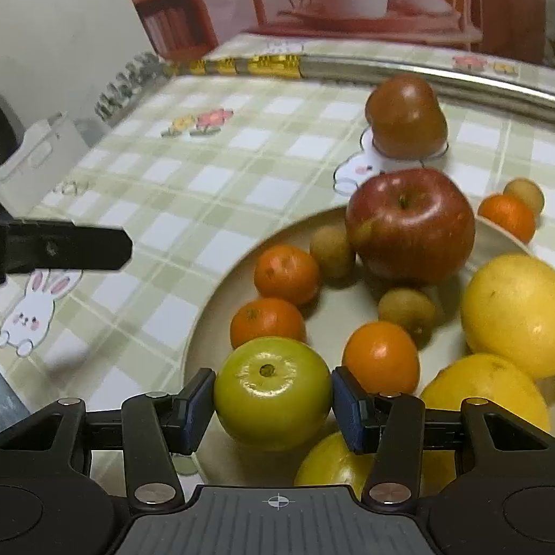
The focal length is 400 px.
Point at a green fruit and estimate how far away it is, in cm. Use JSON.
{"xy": [274, 399], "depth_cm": 12.2}
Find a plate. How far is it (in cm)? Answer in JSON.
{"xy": [207, 332], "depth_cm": 21.6}
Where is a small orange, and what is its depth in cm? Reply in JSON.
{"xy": [380, 357], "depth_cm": 16.2}
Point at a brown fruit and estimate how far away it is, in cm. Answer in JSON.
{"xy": [407, 118], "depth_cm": 25.0}
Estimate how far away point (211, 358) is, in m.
0.21
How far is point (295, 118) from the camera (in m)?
0.36
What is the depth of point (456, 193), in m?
0.18
